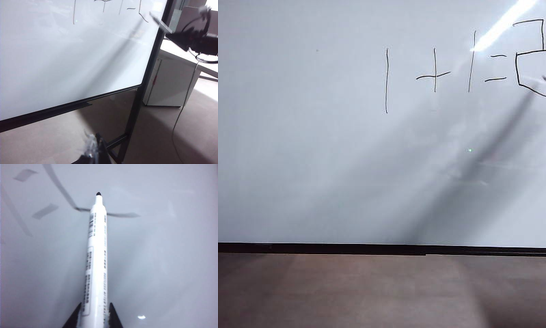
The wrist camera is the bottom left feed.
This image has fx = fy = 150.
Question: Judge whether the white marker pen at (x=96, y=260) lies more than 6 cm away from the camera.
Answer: yep

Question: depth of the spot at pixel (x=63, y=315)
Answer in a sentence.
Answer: In camera coordinates, the spot at pixel (x=63, y=315) has a depth of 30.1 cm.

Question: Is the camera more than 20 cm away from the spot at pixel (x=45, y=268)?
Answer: yep

